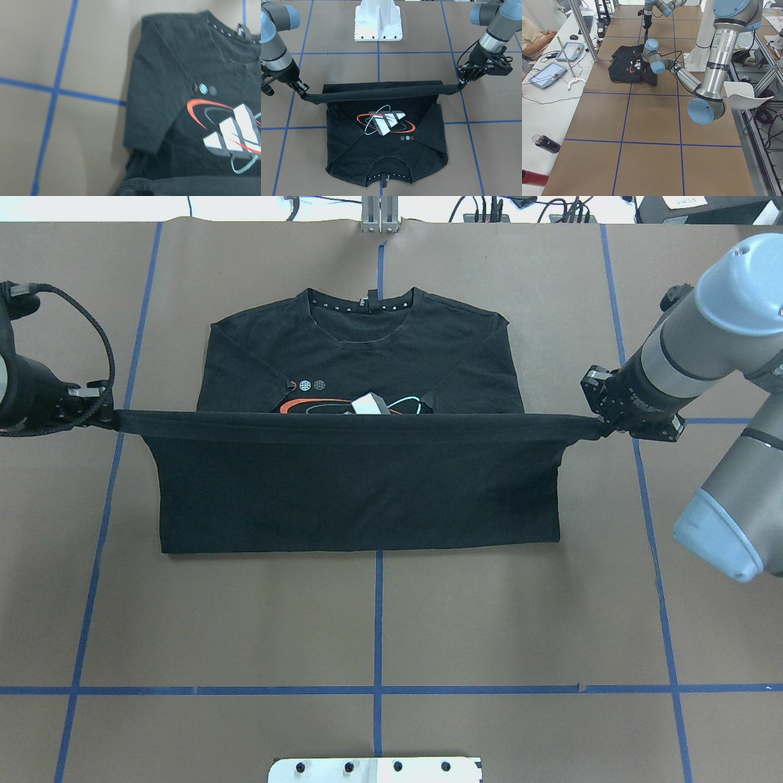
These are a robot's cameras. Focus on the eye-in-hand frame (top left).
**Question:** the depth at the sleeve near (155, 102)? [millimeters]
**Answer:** 347 mm.

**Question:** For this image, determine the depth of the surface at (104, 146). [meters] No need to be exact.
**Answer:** 0.32 m.

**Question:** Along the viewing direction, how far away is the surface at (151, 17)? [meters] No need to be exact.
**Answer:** 0.39 m.

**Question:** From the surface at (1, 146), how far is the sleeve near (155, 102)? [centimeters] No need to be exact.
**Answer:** 25 cm.

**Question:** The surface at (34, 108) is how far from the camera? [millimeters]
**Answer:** 303 mm.

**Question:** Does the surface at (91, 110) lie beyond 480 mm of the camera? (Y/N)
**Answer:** N.

